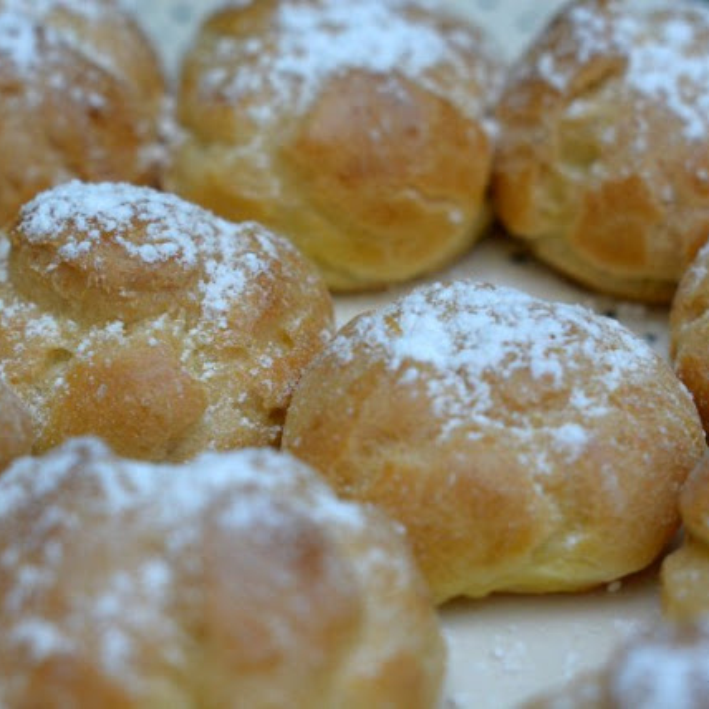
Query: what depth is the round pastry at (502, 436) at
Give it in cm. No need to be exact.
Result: 21 centimeters.
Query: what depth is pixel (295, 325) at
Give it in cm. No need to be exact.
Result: 23 centimeters.
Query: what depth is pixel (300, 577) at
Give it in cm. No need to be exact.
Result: 18 centimeters.
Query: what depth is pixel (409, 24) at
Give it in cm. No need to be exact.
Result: 28 centimeters.
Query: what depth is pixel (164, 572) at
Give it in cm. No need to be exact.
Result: 18 centimeters.
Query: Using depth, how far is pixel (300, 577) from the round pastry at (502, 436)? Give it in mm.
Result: 40 millimeters.
